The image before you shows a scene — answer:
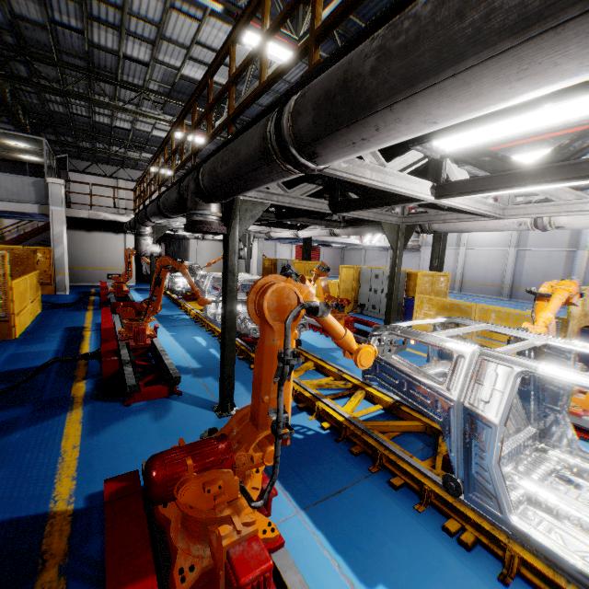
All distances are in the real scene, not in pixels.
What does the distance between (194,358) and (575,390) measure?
289 inches

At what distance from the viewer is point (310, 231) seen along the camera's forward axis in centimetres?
955

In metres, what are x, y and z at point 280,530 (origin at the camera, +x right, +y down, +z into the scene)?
(-0.14, 2.25, 2.80)

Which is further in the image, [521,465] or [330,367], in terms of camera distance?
[330,367]

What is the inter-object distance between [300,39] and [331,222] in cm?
478

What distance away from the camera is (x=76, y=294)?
14.8m

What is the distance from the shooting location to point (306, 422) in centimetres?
463

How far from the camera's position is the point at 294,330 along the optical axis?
208 cm

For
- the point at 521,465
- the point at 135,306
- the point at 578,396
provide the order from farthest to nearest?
the point at 135,306, the point at 578,396, the point at 521,465

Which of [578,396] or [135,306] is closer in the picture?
[578,396]

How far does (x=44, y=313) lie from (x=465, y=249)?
95.7 feet

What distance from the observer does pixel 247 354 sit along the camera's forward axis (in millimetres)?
7297

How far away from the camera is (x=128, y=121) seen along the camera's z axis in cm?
1579

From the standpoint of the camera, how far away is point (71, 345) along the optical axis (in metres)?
7.44

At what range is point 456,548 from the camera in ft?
8.94

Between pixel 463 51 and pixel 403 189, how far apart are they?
2488 mm

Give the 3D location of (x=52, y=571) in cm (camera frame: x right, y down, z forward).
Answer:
(-192, 220, 234)

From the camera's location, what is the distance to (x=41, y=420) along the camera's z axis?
4.30m

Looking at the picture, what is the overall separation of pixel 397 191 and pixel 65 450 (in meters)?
5.15

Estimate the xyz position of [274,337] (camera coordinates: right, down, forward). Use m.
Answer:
(-0.13, 0.29, 1.98)

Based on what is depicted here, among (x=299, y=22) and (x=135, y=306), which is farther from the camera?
(x=299, y=22)

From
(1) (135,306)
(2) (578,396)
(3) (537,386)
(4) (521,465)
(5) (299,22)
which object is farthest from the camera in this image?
(5) (299,22)

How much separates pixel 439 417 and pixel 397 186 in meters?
2.49
